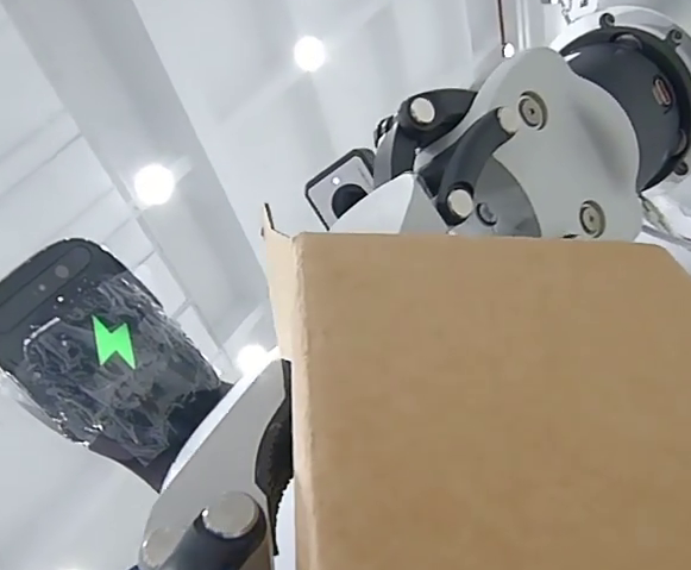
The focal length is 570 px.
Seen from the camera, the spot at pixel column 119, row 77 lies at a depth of 3.58 metres.
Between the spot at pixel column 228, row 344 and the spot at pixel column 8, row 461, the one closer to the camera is the spot at pixel column 8, row 461.
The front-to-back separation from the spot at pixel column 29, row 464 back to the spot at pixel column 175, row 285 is 0.55 metres.
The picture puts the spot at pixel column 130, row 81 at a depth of 3.59 metres.
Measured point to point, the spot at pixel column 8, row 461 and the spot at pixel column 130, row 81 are 2.30 metres apart.
